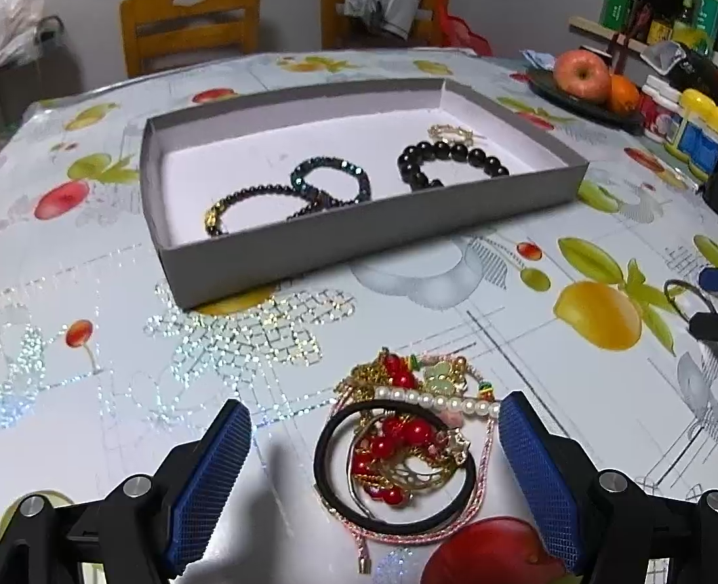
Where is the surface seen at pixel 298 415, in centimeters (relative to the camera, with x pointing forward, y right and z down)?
(15.0, -2.4, 4.7)

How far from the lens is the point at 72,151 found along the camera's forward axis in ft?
1.029

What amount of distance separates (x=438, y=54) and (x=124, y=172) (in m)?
0.594

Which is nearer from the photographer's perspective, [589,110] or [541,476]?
[541,476]

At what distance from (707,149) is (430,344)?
52.9 centimetres

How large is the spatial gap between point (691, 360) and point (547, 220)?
140 millimetres

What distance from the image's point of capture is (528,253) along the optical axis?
0.760ft

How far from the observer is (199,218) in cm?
23.3

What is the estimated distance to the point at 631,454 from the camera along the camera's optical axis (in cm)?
13.8

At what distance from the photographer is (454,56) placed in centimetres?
64.0

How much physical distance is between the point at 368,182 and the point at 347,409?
170 millimetres

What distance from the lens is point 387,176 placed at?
11.03 inches

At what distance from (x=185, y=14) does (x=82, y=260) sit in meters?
1.087

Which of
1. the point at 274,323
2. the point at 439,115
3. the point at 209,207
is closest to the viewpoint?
the point at 274,323

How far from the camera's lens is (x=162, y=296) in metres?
0.189

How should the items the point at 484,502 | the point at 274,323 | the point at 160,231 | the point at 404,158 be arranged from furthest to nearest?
the point at 404,158 > the point at 160,231 > the point at 274,323 > the point at 484,502

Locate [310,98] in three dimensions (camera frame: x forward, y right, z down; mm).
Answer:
(329, -44, -172)

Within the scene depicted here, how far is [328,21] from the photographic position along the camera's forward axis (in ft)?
3.405

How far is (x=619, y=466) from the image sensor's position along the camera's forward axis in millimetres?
134

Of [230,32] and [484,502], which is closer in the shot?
[484,502]

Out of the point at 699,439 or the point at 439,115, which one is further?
the point at 439,115

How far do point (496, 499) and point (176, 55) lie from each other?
1298mm

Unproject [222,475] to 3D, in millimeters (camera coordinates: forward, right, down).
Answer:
(93, -36, 47)
